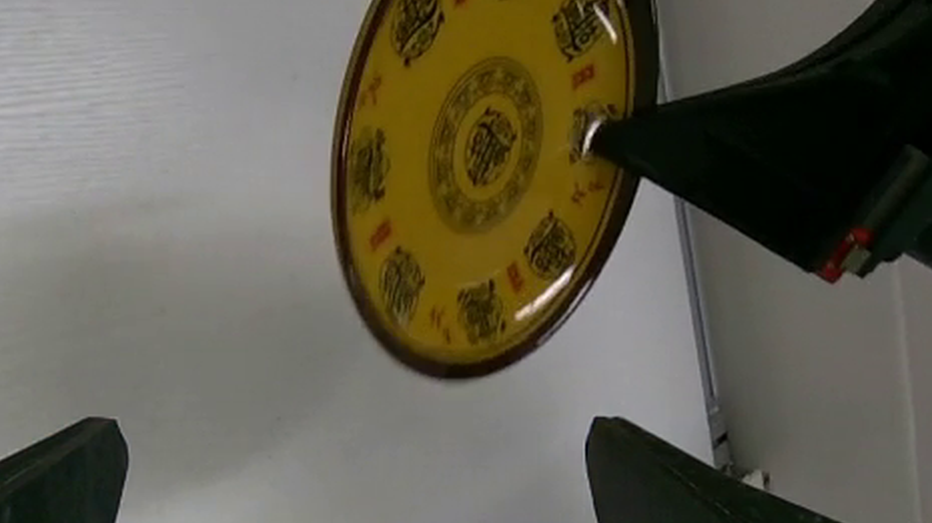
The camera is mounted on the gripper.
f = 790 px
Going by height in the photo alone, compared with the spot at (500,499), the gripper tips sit higher.
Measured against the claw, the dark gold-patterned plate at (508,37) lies right.
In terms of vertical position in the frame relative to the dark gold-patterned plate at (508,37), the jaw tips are further down.
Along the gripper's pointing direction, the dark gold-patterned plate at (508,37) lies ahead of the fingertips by 138 mm.
